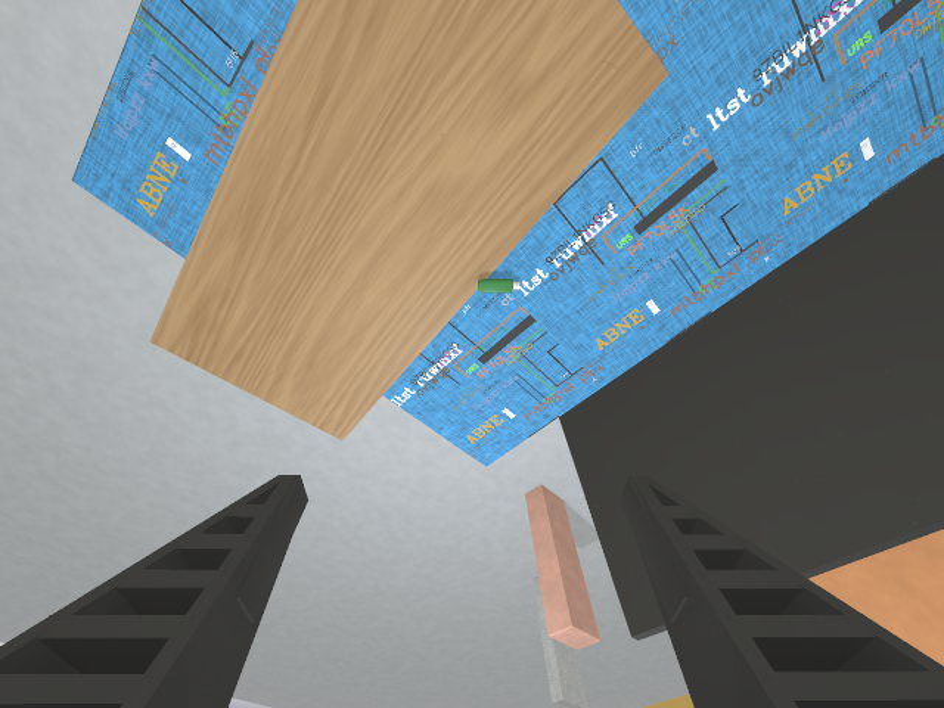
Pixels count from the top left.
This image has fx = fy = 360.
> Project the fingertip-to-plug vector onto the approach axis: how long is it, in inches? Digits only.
11.4
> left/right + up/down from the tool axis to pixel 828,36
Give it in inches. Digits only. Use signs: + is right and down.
+10.9, -5.9
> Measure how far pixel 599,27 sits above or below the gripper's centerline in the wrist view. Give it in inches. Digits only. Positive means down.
-6.1
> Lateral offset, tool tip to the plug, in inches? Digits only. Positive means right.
+1.2
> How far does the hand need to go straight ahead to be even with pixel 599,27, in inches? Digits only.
11.5
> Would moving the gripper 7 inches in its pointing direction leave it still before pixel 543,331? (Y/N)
Y.
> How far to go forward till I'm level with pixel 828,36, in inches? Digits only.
11.6
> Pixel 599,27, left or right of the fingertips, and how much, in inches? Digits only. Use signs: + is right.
+3.9
